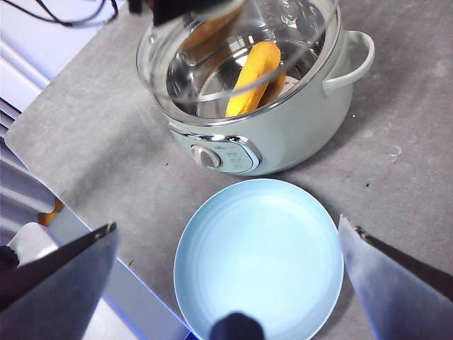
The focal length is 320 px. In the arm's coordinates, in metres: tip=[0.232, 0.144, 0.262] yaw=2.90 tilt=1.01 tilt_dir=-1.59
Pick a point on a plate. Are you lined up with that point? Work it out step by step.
Plate: at (258, 253)
Where the gripper would land if lowered straight down: (308, 323)
Gap right in the picture ≈ -0.048 m
Gap up in the picture ≈ 0.079 m
Picture right, in the arm's axes = (cos(yaw), sin(yaw)) = (cos(2.90), sin(2.90)) = (-0.971, 0.239)
Picture up, in the arm's axes = (-sin(yaw), cos(yaw)) = (-0.239, -0.971)
Move = gap right · picture right + gap up · picture up = -0.048 · (-0.971, 0.239) + 0.079 · (-0.239, -0.971) = (0.028, -0.088) m
Goal = tip + move = (0.232, 0.144) + (0.028, -0.088) = (0.260, 0.056) m
Distance to move = √(0.028² + (-0.088)²) = 0.092 m
Lined up (within 0.02 m)? 0.092 ≥ 0.02, so no
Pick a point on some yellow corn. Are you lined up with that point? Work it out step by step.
Yellow corn: at (263, 59)
Where the gripper would land if lowered straight down: (308, 323)
Gap right in the picture ≈ -0.007 m
Gap up in the picture ≈ 0.300 m
Picture right, in the arm's axes = (cos(yaw), sin(yaw)) = (cos(2.90), sin(2.90)) = (-0.971, 0.239)
Picture up, in the arm's axes = (-sin(yaw), cos(yaw)) = (-0.239, -0.971)
Move = gap right · picture right + gap up · picture up = -0.007 · (-0.971, 0.239) + 0.300 · (-0.239, -0.971) = (-0.065, -0.293) m
Goal = tip + move = (0.232, 0.144) + (-0.065, -0.293) = (0.167, -0.149) m
Distance to move = √((-0.065)² + (-0.293)²) = 0.300 m
Lined up (within 0.02 m)? 0.300 ≥ 0.02, so no
